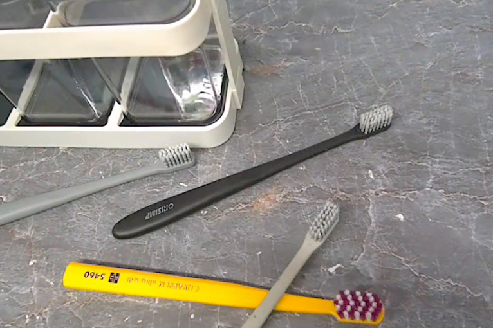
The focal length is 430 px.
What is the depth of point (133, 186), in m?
0.287
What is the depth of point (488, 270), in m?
0.227
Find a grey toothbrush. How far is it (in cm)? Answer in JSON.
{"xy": [61, 198], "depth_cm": 28.5}
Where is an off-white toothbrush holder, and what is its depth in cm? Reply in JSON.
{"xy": [35, 35], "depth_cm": 22.4}
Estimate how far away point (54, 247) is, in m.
0.273
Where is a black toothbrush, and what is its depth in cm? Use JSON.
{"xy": [250, 179], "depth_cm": 27.1}
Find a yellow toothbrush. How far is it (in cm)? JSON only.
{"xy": [170, 288], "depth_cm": 23.9}
